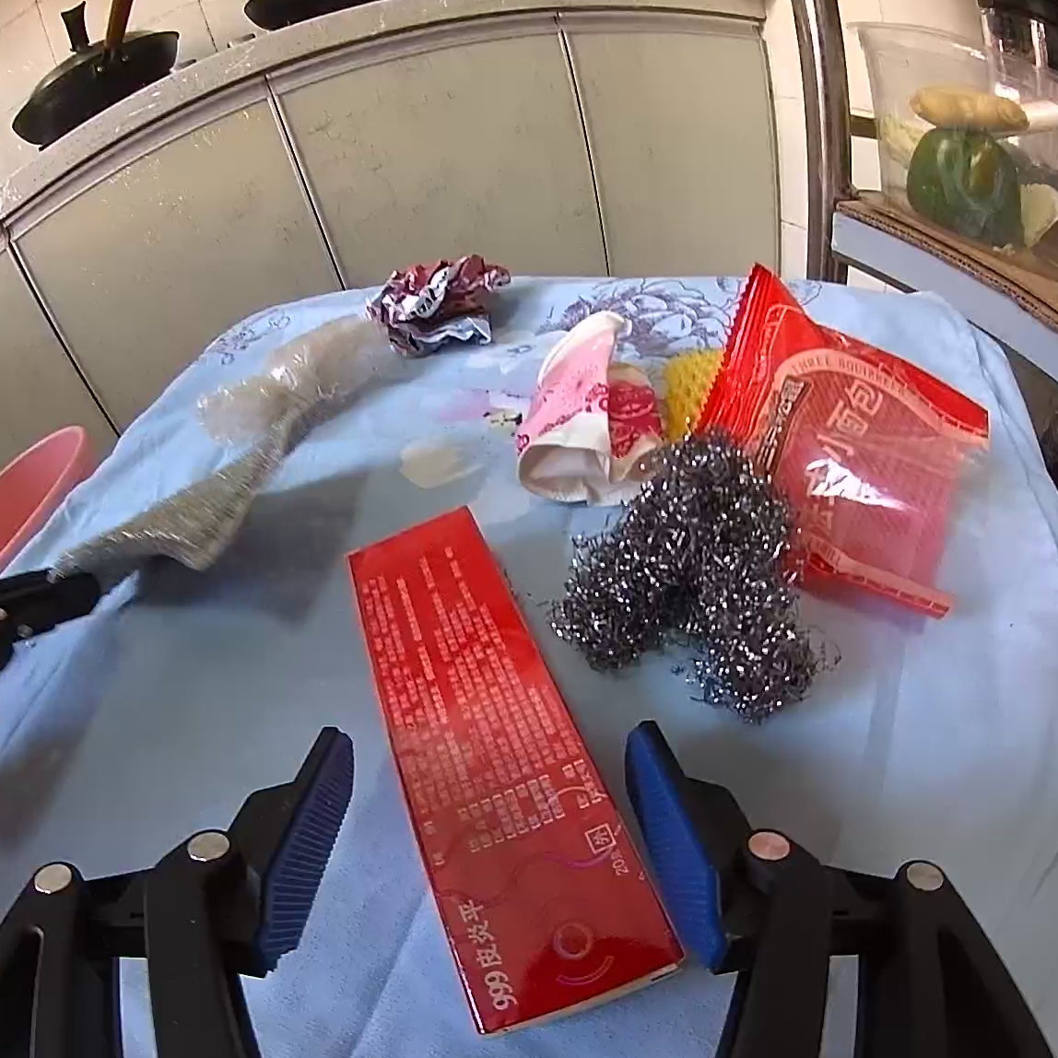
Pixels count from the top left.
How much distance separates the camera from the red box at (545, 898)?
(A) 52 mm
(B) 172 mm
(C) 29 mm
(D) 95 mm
(D)
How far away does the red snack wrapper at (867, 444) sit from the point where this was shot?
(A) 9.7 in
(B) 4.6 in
(B)
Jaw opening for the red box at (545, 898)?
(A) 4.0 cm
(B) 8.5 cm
(A)
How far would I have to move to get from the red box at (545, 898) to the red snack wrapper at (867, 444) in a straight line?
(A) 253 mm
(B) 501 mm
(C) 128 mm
(C)
